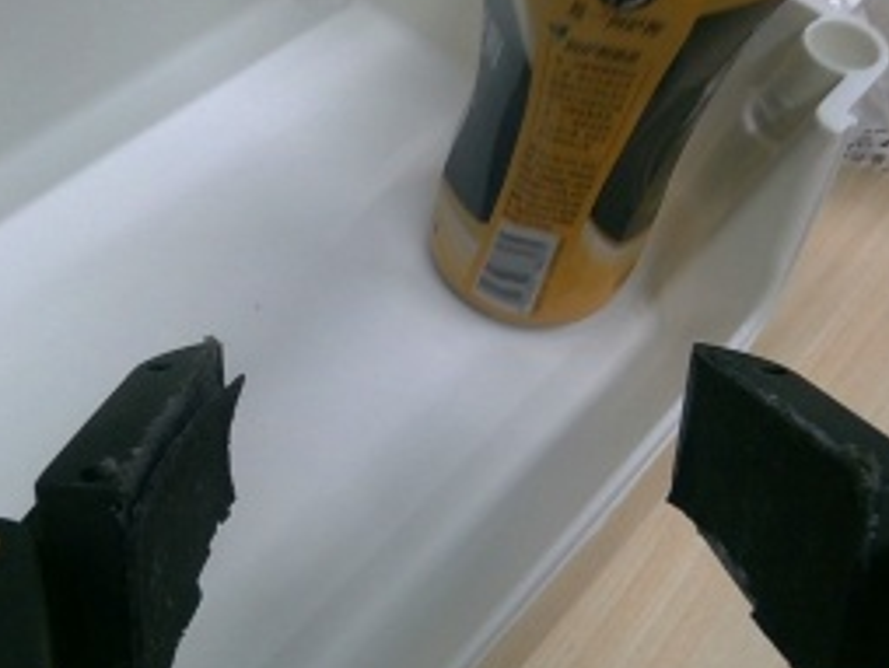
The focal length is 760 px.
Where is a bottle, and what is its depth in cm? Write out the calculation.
Location: (593, 124)
Edge pixels: (485, 16), (688, 140)
Apparent span = √((688 − 485)² + (140 − 16)²) = 238 px
Real span ≈ 5.0 cm
Depth = focal length × real span ÷ apparent span = 760 × 5.0 ÷ 238 = 16.0 cm
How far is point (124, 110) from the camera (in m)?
0.25
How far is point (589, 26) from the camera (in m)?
0.13
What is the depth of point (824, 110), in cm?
15.7
